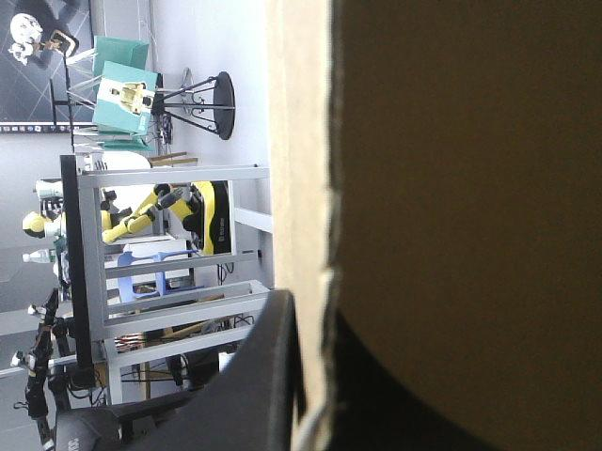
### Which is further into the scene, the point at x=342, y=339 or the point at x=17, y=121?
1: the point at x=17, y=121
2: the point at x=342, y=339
1: the point at x=17, y=121

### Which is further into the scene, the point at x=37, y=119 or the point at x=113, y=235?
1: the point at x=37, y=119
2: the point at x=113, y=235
1: the point at x=37, y=119

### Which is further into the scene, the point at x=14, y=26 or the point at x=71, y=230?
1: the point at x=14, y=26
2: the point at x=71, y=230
1: the point at x=14, y=26

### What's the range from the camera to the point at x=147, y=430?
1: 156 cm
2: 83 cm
1: 156 cm

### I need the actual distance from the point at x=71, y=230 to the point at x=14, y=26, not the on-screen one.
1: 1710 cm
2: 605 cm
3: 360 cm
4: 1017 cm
3: 360 cm

